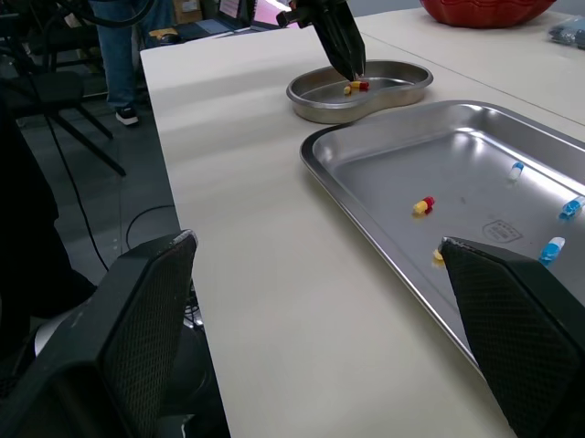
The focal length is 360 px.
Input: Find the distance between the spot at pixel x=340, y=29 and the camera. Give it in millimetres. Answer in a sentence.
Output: In camera coordinates, the spot at pixel x=340, y=29 has a depth of 364 mm.
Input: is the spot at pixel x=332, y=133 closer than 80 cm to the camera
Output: yes
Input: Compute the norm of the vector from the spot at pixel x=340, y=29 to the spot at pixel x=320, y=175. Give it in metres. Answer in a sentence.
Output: The 3D distance between the spot at pixel x=340, y=29 and the spot at pixel x=320, y=175 comes to 0.189 m.
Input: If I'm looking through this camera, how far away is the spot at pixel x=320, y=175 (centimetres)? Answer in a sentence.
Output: The estimated depth of the spot at pixel x=320, y=175 from the camera is 27.1 cm.
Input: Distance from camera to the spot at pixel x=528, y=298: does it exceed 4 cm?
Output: yes
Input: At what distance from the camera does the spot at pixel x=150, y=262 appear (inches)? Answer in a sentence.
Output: From where the picture was taken, the spot at pixel x=150, y=262 is about 2.9 in away.
